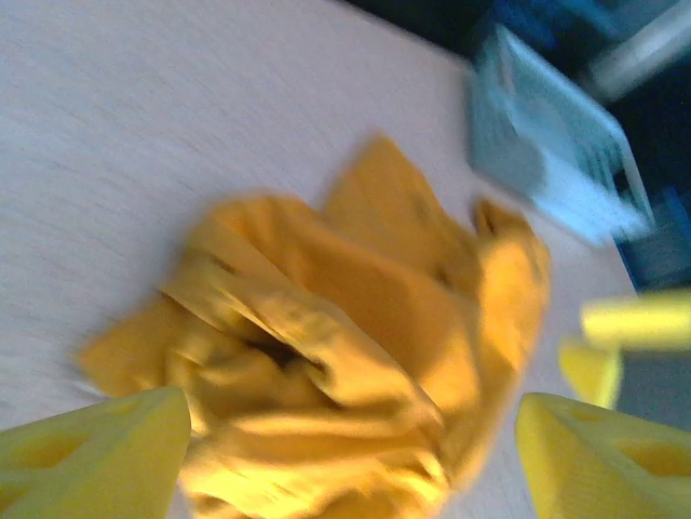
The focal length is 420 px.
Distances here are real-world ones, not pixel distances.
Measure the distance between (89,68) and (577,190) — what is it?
557mm

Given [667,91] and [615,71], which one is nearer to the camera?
[667,91]

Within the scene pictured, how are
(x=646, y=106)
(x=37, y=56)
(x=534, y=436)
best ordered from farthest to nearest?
(x=646, y=106) > (x=37, y=56) > (x=534, y=436)

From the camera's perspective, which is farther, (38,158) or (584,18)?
(584,18)

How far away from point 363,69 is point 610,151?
0.457 meters

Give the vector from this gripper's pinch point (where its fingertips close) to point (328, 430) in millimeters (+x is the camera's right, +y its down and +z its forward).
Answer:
(-10, 51, 115)

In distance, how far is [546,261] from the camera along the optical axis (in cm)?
38.7

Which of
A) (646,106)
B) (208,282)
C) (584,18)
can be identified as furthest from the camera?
(646,106)

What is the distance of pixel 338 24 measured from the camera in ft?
1.726

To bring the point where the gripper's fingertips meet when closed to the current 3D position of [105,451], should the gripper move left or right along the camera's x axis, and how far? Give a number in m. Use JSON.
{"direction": "left", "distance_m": 0.039}

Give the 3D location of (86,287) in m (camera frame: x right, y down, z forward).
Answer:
(-0.161, 0.018, 0.260)

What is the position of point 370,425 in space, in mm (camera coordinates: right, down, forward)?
(13, 84, 211)

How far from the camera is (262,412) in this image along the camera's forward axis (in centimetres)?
20.6

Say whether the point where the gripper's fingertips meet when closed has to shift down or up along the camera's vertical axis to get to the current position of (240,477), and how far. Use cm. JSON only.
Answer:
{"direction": "down", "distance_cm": 6.8}

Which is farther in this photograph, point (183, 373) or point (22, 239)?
point (22, 239)

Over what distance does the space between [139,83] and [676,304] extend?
0.412 meters

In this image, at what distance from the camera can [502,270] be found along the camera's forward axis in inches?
14.36

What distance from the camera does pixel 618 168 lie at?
2.192 feet

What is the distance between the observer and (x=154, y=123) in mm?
332

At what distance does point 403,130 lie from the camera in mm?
508

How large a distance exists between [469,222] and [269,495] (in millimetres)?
387

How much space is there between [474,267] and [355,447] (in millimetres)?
220

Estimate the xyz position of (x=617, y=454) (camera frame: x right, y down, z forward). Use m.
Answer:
(0.042, 0.030, 0.064)

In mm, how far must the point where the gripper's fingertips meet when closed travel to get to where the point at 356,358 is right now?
115

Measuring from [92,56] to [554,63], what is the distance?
718 millimetres

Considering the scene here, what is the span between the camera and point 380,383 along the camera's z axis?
21.1 cm

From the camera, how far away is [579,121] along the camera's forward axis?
27.09 inches
